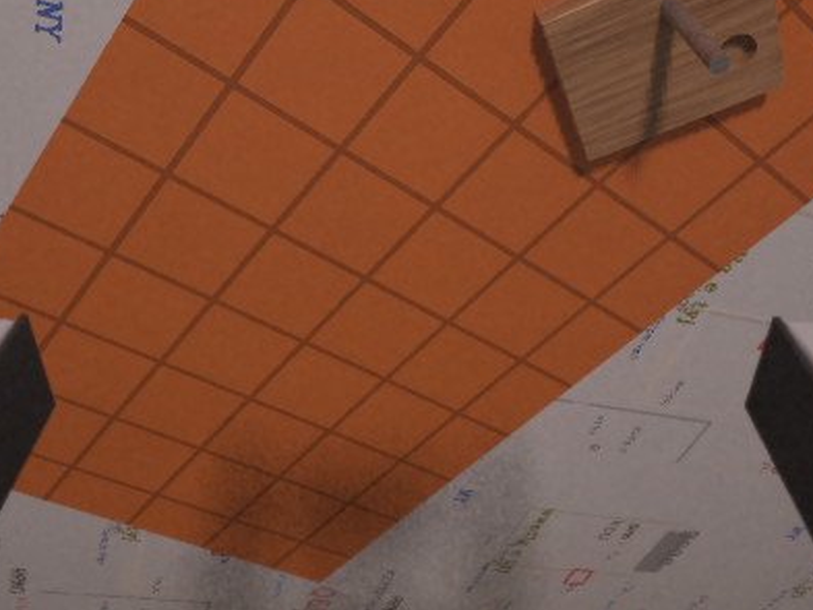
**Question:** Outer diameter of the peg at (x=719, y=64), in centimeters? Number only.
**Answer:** 0.6

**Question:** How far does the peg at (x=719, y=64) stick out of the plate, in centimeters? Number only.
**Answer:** 3.9

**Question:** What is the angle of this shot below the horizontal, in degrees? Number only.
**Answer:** 46

